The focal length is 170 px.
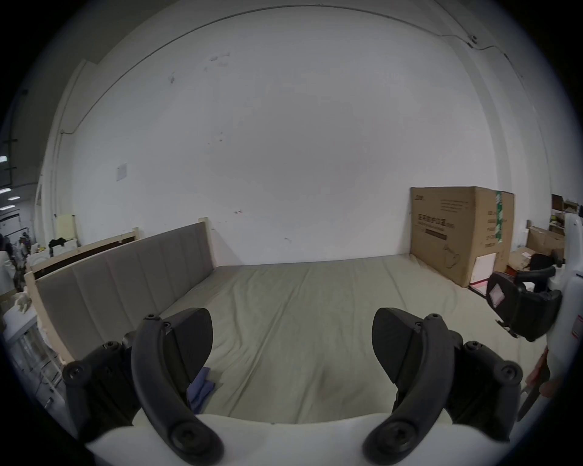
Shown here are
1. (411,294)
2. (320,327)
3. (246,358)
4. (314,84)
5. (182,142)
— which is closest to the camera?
(246,358)

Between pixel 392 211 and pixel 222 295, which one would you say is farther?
pixel 392 211

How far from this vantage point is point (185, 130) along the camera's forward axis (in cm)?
105.9

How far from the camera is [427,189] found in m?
0.853

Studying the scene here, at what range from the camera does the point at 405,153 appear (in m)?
0.990

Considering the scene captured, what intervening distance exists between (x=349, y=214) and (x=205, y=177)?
3.510 feet

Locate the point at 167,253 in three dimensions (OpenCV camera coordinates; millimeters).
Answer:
(-635, 99, 734)

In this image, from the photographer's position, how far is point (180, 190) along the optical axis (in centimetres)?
116.6

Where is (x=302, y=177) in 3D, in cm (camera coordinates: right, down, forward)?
(7.2, -37.0, 109.6)

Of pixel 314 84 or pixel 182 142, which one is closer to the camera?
pixel 314 84

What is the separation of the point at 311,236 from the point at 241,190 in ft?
1.909

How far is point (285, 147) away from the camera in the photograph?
41.69 inches

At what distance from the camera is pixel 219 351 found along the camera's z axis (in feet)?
1.438

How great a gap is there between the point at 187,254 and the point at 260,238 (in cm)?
50.3

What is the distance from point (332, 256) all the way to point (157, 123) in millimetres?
1922

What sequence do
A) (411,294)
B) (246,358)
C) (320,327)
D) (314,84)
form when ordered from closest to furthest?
(246,358)
(320,327)
(411,294)
(314,84)

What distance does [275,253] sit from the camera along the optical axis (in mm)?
1214

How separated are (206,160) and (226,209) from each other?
40.5 centimetres

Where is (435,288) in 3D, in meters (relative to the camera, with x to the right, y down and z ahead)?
(0.691, 0.264, 0.614)

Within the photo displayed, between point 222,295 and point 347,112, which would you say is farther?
point 347,112

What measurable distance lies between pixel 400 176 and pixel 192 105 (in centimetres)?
172.8

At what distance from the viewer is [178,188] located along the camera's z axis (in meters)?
1.162

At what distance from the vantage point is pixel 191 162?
43.83 inches
